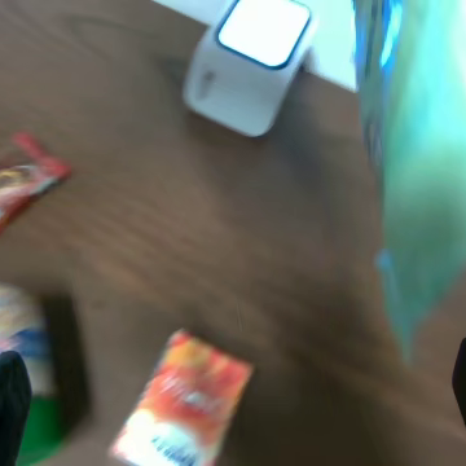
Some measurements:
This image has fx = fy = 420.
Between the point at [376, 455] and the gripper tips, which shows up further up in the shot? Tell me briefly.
The gripper tips are further up in the shot.
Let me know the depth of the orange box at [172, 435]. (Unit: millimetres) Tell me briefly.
220 millimetres.
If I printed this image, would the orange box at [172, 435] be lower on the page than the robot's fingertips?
Yes.
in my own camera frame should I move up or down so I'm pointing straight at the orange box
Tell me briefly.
Head down to aim at the orange box.
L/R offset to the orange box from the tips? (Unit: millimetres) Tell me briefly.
Maybe 32 millimetres to the left.
